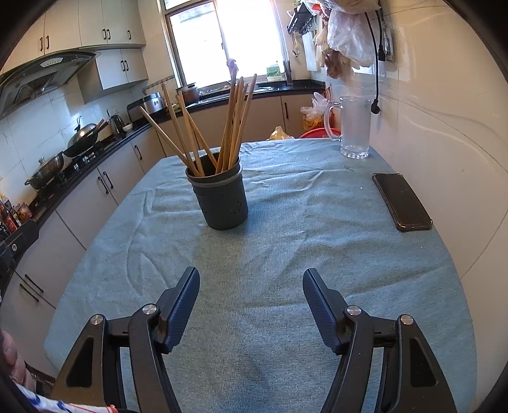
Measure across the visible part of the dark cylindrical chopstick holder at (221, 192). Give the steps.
Real size: about 11.3 cm
Edge pixels: (210, 161), (234, 227)
Size in the image = sqrt((234 - 210)^2 + (227 - 161)^2) = 70 px
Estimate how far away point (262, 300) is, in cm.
21.3
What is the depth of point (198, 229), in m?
0.323
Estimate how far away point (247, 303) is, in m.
0.213
